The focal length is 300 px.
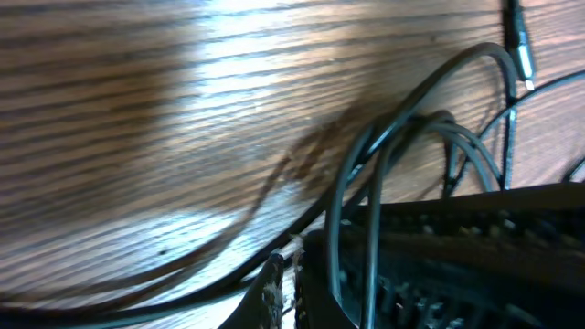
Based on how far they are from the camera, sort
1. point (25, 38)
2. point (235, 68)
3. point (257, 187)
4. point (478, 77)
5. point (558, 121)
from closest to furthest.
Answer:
point (25, 38) → point (235, 68) → point (257, 187) → point (478, 77) → point (558, 121)

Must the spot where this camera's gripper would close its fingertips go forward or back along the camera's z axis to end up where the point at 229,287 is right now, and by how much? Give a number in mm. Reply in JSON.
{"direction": "forward", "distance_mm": 26}

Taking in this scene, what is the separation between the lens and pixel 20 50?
66 millimetres

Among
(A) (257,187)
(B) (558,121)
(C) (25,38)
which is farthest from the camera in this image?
(B) (558,121)

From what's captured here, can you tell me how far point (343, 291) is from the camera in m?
0.090

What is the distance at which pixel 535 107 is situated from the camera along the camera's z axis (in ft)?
0.569

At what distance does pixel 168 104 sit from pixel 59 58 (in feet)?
0.085

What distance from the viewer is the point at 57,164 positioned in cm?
7.7

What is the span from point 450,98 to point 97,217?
0.147m

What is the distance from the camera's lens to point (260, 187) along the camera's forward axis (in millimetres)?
109

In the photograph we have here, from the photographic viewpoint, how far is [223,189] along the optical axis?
0.102m

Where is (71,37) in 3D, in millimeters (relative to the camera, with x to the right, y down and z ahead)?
(-52, -30, 69)

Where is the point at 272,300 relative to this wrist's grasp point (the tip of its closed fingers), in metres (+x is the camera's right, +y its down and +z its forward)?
(-0.004, 0.000, -0.021)

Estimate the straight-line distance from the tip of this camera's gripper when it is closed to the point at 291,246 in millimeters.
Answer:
32

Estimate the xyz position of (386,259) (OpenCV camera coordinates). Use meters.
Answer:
(0.026, 0.026, 0.083)

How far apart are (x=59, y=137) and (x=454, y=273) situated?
102 millimetres

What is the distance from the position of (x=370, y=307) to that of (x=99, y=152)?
0.281 feet

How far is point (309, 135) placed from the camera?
0.110 meters

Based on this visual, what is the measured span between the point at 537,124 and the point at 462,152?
0.225ft

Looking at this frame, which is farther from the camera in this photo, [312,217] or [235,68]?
[312,217]

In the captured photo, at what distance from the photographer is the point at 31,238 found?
0.267 feet

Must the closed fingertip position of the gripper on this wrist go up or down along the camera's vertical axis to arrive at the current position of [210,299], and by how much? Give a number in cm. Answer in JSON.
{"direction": "down", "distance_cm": 2.0}

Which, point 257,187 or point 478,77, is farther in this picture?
point 478,77

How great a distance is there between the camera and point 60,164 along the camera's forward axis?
7.8cm

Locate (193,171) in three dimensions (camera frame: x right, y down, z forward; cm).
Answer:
(-3.2, 0.2, 9.5)

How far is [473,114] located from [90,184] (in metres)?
0.166

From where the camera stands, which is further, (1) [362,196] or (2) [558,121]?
(2) [558,121]
